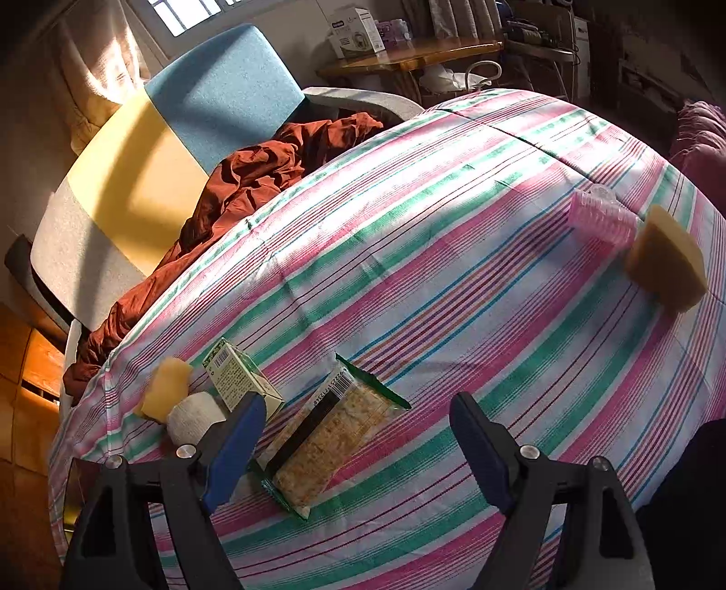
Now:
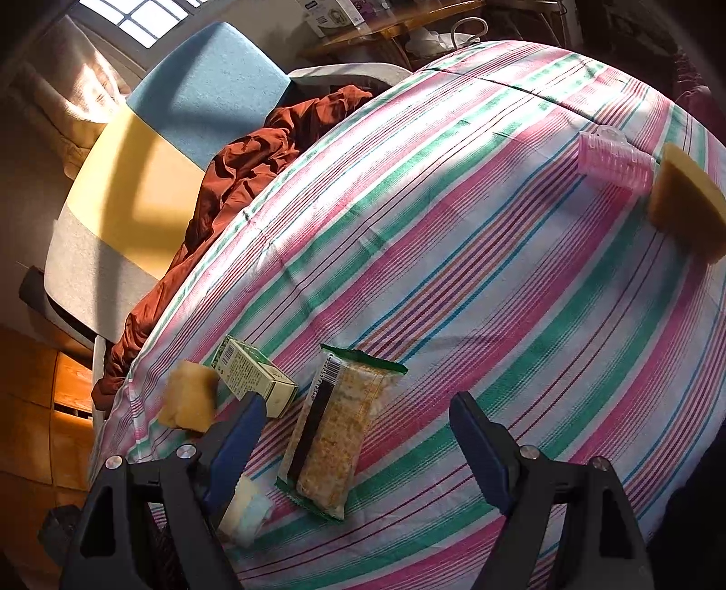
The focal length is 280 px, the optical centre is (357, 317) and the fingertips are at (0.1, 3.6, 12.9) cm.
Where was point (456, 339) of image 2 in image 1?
[444, 364]
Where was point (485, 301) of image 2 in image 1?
[473, 333]
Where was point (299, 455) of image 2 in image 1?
[284, 452]
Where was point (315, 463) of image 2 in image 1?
[297, 463]
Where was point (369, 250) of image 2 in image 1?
[369, 275]
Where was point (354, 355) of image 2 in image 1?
[356, 371]
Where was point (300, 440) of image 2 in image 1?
[289, 438]
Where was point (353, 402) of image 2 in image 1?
[353, 421]
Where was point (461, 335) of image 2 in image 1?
[449, 361]
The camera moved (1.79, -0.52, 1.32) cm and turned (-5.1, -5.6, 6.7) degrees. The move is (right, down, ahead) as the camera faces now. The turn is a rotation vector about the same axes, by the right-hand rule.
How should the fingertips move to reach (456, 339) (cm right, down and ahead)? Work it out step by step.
Same point in image 1: (444, 364)
Lens distortion: small
With the camera's turn undone = (444, 364) rotated by (5.1, 5.6, -6.7) degrees = (478, 328)
Parallax in x = 478 - 456 = 22 px
Pixels from centre = 478 - 357 = 121 px
Depth = (focal length * move right - pixels from centre * move ahead) / parallax = (280 * 1.79 - 121 * 1.32) / 22 = (501.2 - 159.72) / 22 = 341.48 / 22 = 15.5 cm
Right of the camera ~ 5.8 cm
Down from the camera ~ 1.3 cm
Offset = (right, down, depth) - fingertips = (5.8, 1.3, 15.5) - (0.1, 3.6, 12.9) = (5.7, -2.3, 2.6) cm
Between the fingers? no
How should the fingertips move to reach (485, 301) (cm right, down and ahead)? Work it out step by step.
Same point in image 1: (473, 333)
Lens distortion: small
With the camera's turn undone = (473, 333) rotated by (5.1, 5.6, -6.7) degrees = (506, 292)
Parallax in x = 506 - 485 = 21 px
Pixels from centre = 506 - 357 = 149 px
Depth = (focal length * move right - pixels from centre * move ahead) / parallax = (280 * 1.79 - 149 * 1.32) / 21 = (501.2 - 196.68) / 21 = 304.52 / 21 = 14.5 cm
Right of the camera ~ 7.2 cm
Down from the camera ~ -0.9 cm
Offset = (right, down, depth) - fingertips = (7.2, -0.9, 14.5) - (0.1, 3.6, 12.9) = (7.1, -4.5, 1.6) cm
Between the fingers? no
